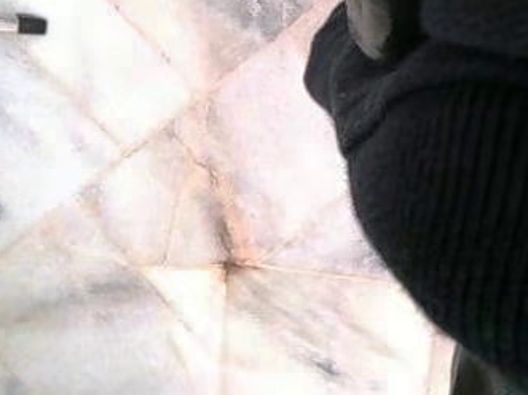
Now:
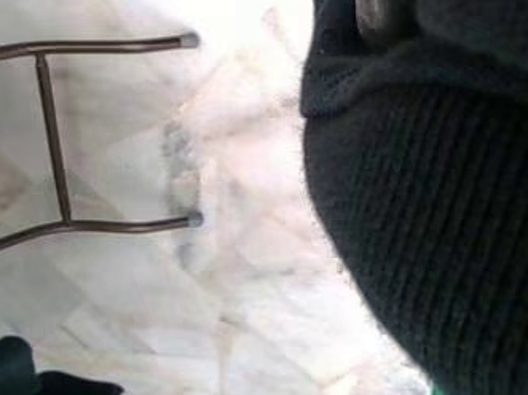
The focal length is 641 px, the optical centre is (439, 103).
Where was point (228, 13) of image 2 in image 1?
[41, 184]
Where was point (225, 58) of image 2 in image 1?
[28, 232]
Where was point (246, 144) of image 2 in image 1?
[36, 333]
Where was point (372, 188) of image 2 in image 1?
on the gripper
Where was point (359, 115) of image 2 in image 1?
on the gripper
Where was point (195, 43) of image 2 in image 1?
out of view
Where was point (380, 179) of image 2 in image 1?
on the gripper
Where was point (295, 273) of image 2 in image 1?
out of view
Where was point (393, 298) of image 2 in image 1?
on the gripper
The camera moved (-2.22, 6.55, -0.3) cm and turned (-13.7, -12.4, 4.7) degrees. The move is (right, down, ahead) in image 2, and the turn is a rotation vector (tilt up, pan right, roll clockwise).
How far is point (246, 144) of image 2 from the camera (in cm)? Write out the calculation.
In image 1: (36, 333)
Lens distortion: too large to triangulate
Depth by eye: about 110.9 cm
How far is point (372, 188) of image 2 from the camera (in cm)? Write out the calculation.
In image 1: it moves with the camera, so can't triangulate
Depth by eye: about 6.5 cm
